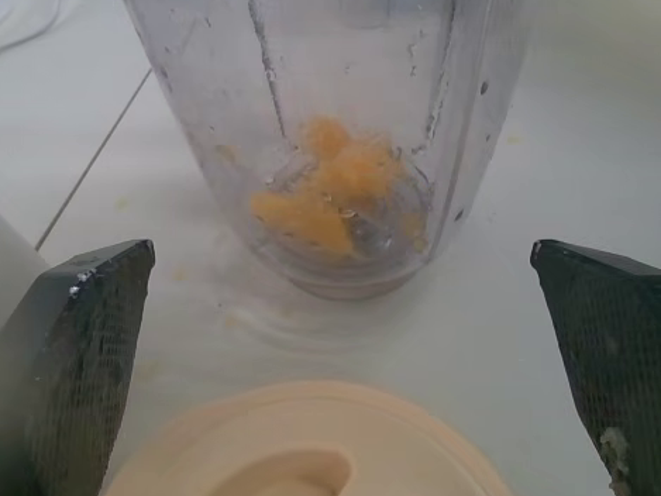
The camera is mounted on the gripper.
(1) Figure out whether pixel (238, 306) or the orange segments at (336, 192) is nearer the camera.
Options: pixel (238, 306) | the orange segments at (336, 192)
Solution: the orange segments at (336, 192)
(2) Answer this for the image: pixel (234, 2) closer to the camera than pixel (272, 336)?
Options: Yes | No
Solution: Yes
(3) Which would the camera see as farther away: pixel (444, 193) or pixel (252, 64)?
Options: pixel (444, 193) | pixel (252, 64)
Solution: pixel (444, 193)
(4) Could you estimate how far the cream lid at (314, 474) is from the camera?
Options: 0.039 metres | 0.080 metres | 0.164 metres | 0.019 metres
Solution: 0.164 metres
